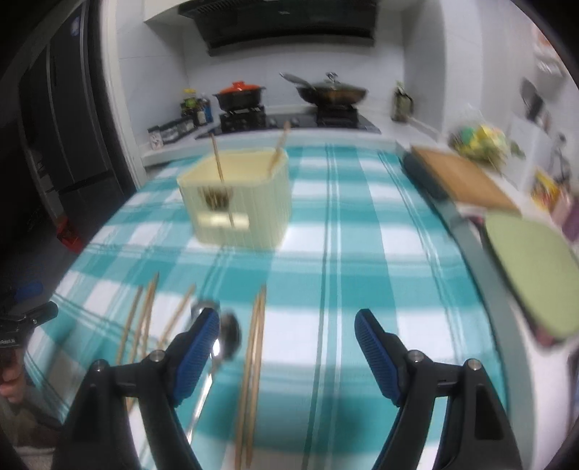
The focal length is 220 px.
Operator: Quick sanity check: pixel [379, 416] more than 120 millimeters out from the camera?
Robot: Yep.
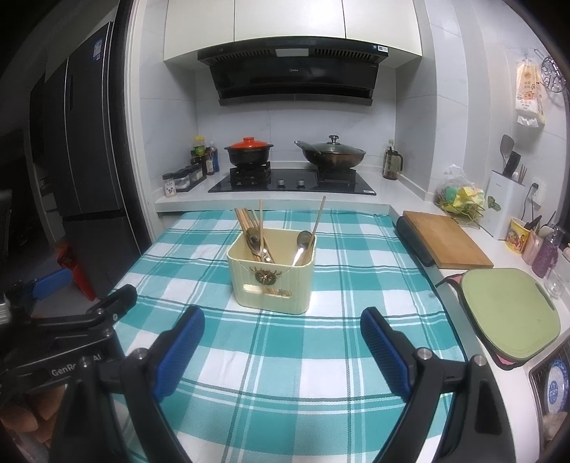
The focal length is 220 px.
Operator: Quick sanity check: pixel [293, 251] more than 700 millimeters out from the camera?
Robot: Nope.
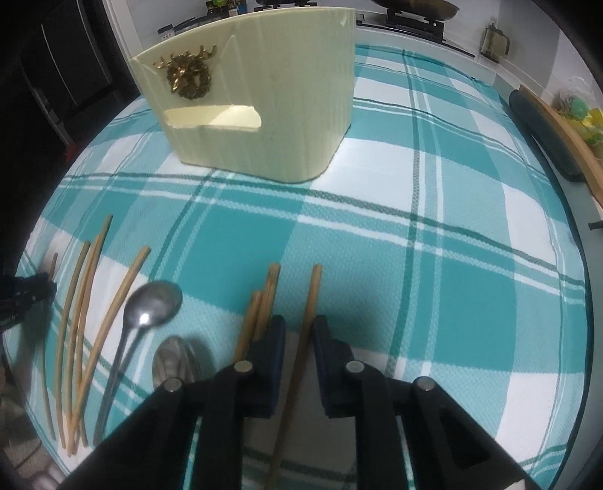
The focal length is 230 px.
Operator: Quick sanity check: pixel [201, 244] more than 220 millimeters out from the camera?
Robot: Nope.
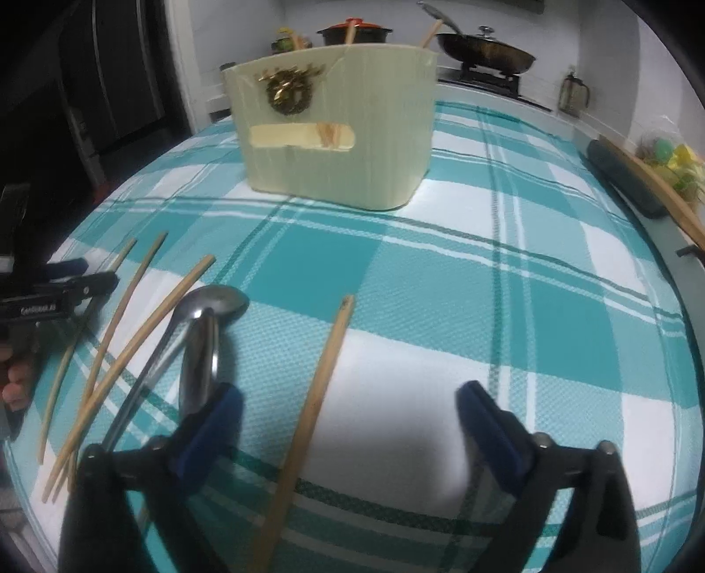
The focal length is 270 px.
Operator: Quick sanity check: pixel [475, 432] more than 40 millimeters out from the camera?
Robot: Yep.
